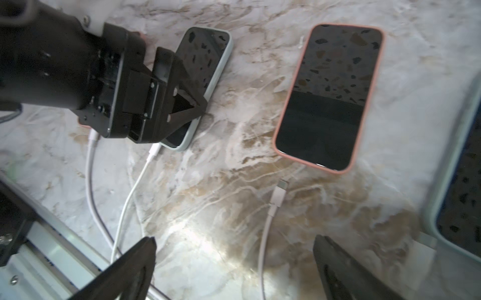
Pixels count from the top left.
1. vertical gripper-frame offset to the pink-cased phone at column 309, row 164 (cm)?
0.5 centimetres up
2. How far to go forward till I'm level with the pink-cased phone at column 309, row 164?
1: 15.5 centimetres
2: 7.5 centimetres
2
3. Is the pink-cased phone at column 309, row 164 to the gripper's left or to its right?
1: right
2: left
1
